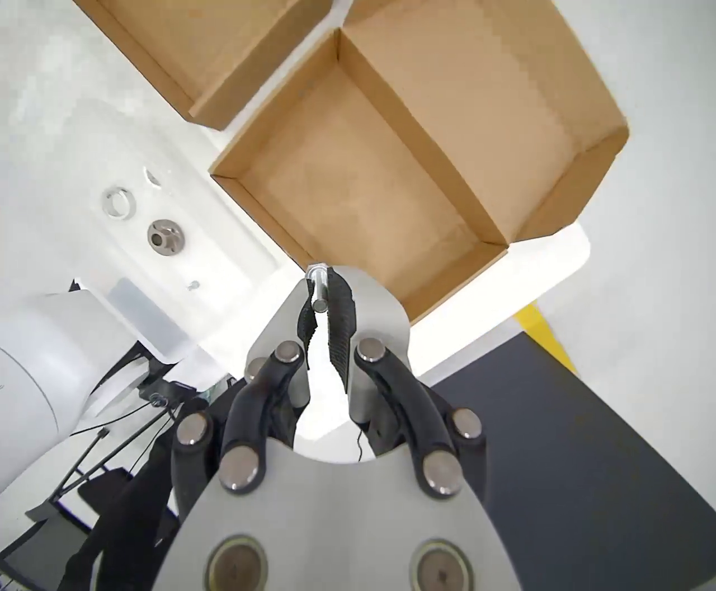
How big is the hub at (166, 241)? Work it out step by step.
Real size ≈ 5.4 cm
Edges: (166, 219), (166, 256)
Size in the image = 256 - 219 = 37 px
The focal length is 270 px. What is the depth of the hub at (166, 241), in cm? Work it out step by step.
Depth = focal length × real size / size in the image = 270 × 5.4 / 37 = 39.4 cm
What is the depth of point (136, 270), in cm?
43.5
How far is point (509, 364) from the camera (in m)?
1.072
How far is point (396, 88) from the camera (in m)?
0.278
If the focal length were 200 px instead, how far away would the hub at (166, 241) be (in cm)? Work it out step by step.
Depth = focal length × real size / size in the image = 200 × 5.4 / 37 = 29.2 cm
